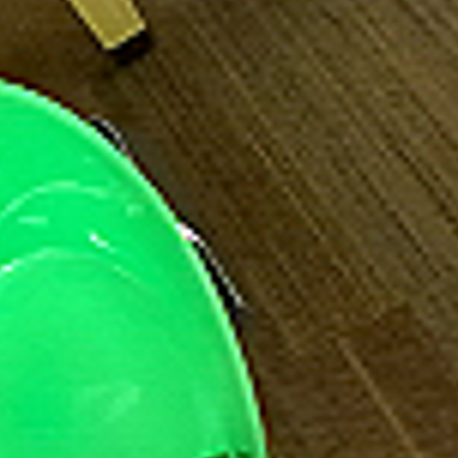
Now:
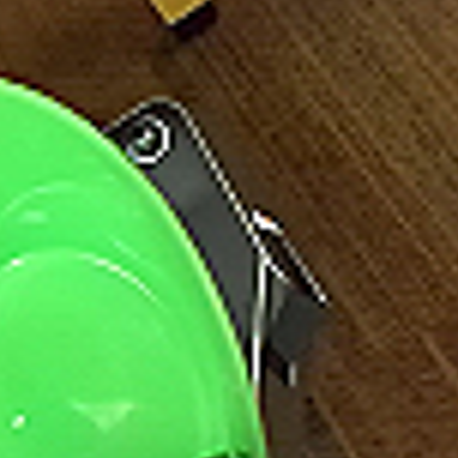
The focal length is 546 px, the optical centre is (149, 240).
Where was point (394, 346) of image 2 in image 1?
[313, 352]
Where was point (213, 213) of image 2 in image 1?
hidden
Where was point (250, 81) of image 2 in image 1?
[183, 104]
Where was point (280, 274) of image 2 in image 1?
hidden
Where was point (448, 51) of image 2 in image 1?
[357, 82]
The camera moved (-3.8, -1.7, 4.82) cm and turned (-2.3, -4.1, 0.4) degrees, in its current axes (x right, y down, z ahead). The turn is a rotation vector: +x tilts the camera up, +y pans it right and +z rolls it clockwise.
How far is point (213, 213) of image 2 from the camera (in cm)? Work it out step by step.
In image 1: hidden, so can't triangulate
Estimated depth ≈ 60.2 cm
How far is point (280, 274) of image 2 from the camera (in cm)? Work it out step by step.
In image 1: hidden, so can't triangulate
Estimated depth ≈ 58.0 cm
